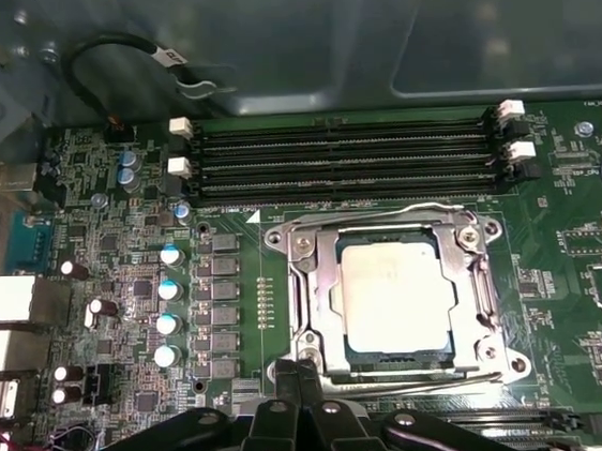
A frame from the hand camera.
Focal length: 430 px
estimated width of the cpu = 4 centimetres.
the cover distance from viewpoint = 17 centimetres.
